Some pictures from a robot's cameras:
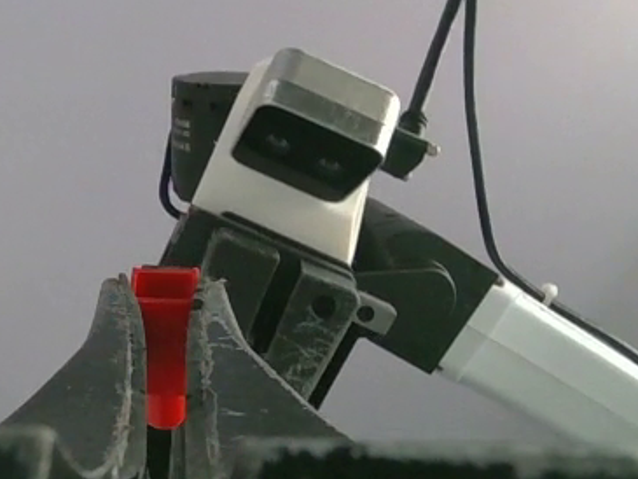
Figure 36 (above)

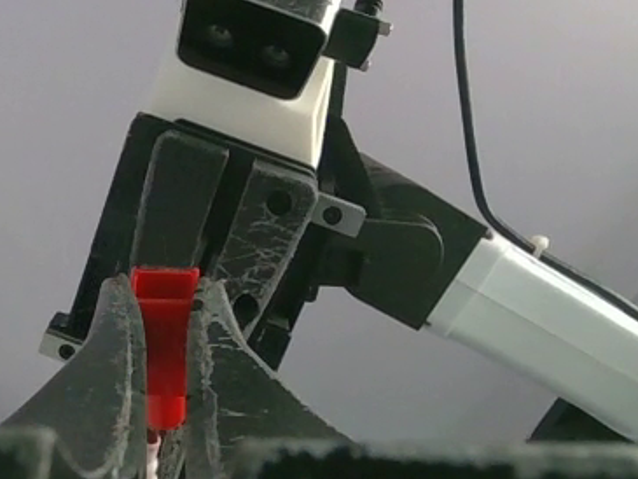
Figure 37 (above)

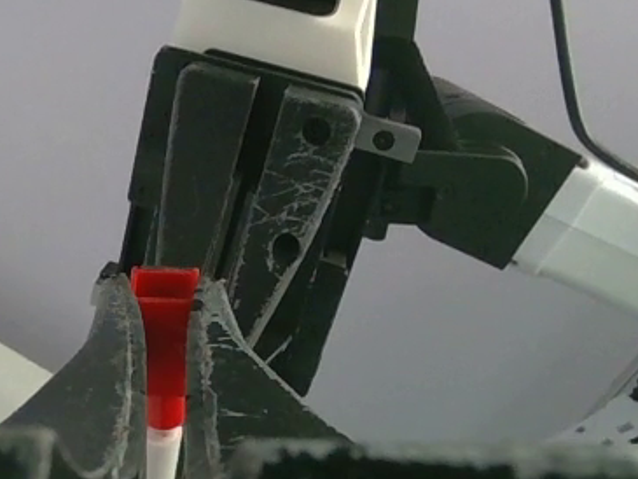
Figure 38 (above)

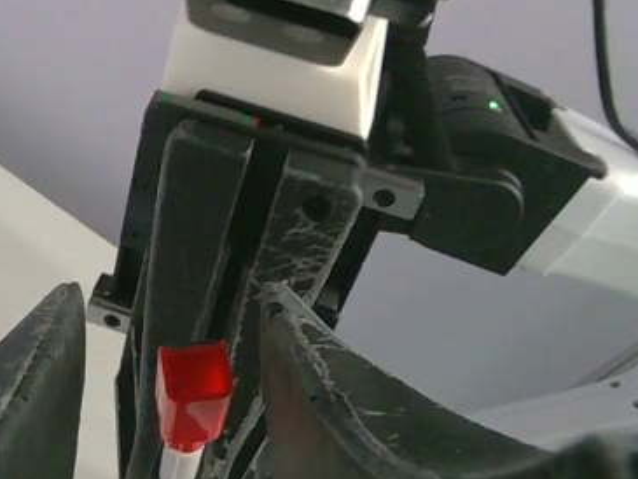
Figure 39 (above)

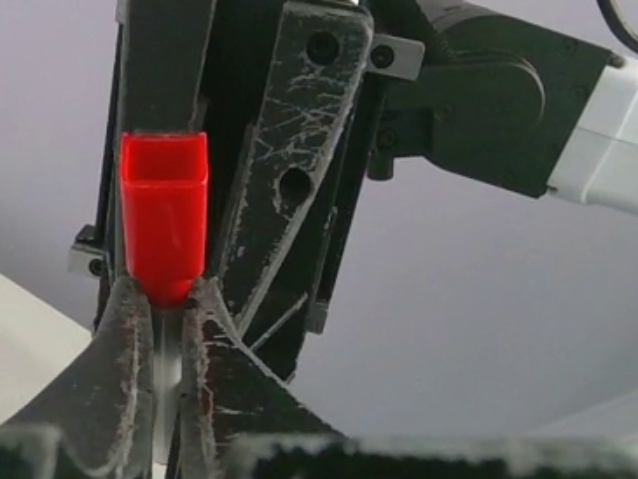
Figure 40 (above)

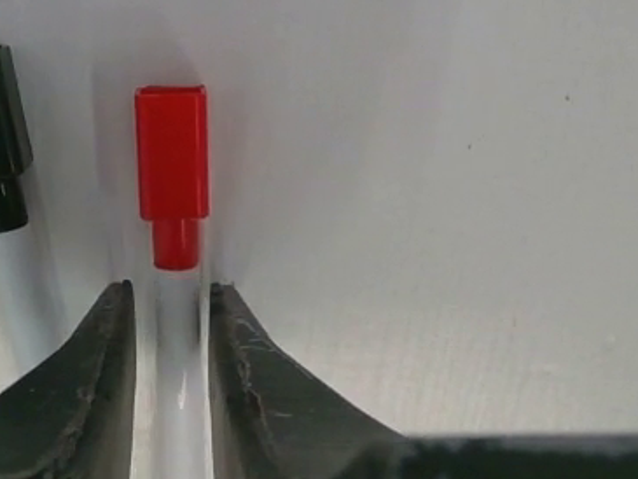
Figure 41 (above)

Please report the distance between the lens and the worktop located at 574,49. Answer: 5.9 inches.
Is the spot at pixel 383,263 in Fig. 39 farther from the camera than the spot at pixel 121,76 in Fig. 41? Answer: Yes.
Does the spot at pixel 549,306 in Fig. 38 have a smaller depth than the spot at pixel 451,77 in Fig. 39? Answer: No.
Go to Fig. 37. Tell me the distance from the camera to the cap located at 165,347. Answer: 4.2 inches.
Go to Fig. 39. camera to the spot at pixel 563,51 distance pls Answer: 25.1 inches.
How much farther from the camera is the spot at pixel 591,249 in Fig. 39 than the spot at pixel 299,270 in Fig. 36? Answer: 3.3 inches.
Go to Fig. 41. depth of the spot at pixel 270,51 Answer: 5.5 inches.
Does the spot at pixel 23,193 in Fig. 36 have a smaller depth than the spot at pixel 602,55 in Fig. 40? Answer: No.
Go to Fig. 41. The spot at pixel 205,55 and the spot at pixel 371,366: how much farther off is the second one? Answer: 1.0 inches.
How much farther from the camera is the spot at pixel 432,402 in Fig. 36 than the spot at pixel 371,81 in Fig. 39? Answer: 21.8 inches.
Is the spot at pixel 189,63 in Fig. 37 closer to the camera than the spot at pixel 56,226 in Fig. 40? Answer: Yes.
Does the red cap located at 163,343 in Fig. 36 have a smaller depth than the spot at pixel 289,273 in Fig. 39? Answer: Yes.
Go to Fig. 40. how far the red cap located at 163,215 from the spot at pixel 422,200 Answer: 22.5 inches.
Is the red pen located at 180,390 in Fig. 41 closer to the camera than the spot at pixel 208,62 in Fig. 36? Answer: Yes.
